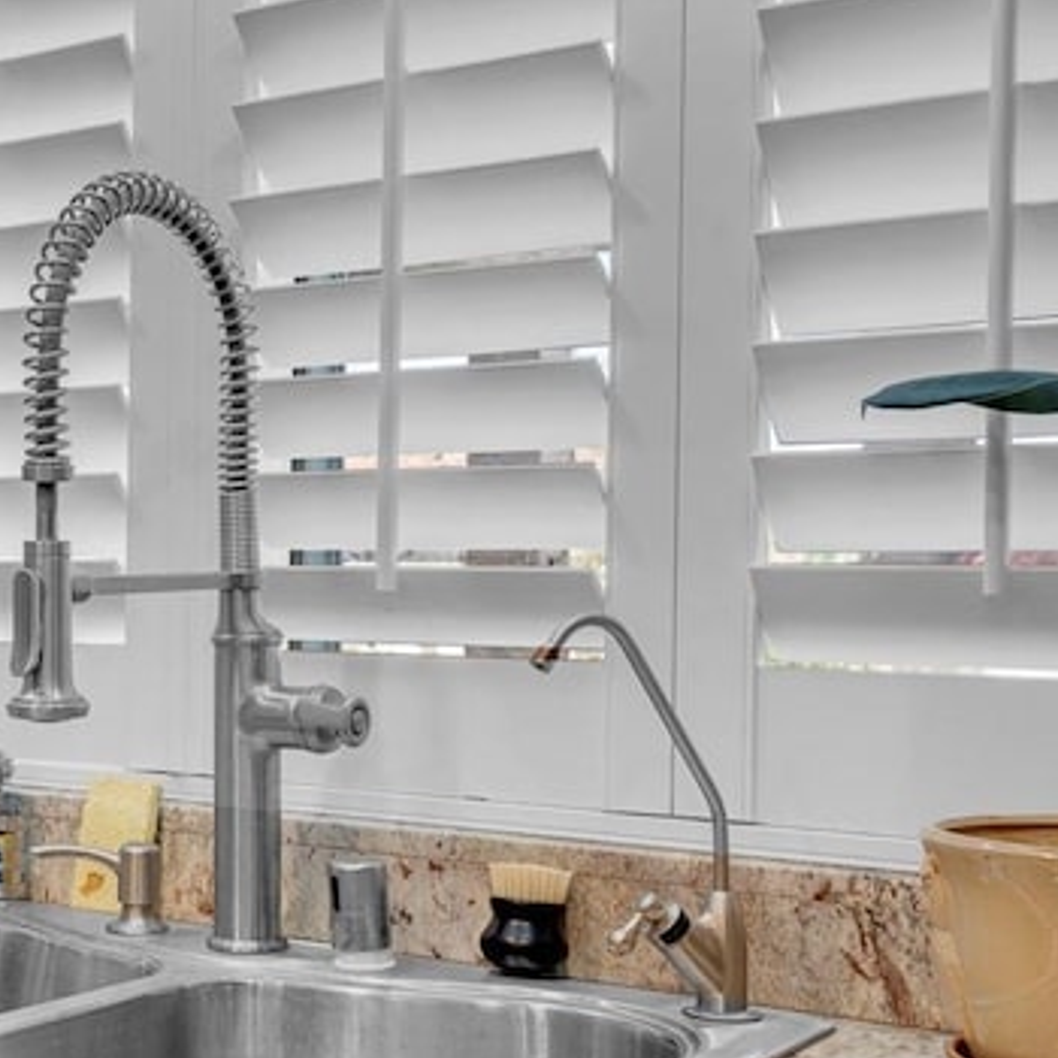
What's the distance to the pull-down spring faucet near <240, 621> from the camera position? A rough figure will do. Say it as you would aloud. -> Two hundred seven centimetres.
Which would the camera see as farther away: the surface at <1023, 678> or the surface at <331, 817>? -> The surface at <331, 817>.
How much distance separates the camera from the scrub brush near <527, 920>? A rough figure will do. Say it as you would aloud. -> One hundred ninety-six centimetres.
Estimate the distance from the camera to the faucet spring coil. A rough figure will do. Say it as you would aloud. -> One hundred ninety-six centimetres.
